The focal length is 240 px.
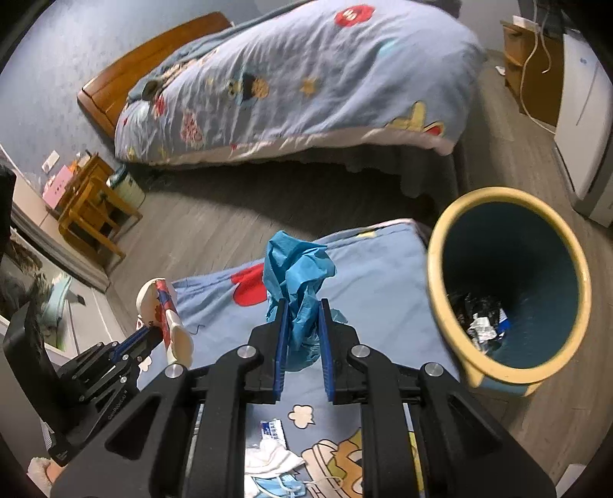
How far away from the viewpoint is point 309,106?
15.28 inches

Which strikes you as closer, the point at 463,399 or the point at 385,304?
the point at 463,399

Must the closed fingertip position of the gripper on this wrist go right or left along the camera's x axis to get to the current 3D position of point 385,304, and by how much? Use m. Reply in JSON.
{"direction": "right", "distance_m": 0.095}

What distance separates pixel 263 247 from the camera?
696mm

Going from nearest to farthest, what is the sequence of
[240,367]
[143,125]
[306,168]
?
[240,367], [306,168], [143,125]

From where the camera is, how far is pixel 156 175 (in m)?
1.430

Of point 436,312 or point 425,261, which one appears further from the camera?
point 425,261

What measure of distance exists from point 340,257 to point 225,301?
17.8 centimetres

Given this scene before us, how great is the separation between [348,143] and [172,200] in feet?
3.496

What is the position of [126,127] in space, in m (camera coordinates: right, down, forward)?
(-1.120, -0.783, 1.024)

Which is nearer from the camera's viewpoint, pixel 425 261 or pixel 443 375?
pixel 443 375

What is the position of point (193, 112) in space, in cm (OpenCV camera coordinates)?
(-36.4, -46.1, 62.0)

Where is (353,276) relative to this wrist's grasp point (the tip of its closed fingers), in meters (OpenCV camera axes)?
(0.061, -0.005, 0.161)

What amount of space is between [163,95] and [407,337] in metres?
1.119

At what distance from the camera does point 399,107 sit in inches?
9.48

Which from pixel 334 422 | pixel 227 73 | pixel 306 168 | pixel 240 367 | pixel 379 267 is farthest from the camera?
pixel 306 168

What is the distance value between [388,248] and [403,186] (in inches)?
9.07

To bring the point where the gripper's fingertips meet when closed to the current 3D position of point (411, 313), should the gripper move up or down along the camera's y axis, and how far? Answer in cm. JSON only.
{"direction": "down", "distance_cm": 3.3}

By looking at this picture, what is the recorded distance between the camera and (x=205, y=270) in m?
0.733

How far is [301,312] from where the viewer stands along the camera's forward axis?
0.372 ft

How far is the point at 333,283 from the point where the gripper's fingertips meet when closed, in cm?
17.0

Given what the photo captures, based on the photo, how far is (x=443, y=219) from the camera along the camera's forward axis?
256mm

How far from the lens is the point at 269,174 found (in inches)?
34.50

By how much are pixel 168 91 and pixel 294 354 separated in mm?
1041

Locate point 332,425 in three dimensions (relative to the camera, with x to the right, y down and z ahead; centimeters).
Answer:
(3.2, 19.0, 20.6)

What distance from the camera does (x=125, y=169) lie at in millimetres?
1124

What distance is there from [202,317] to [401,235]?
0.315m
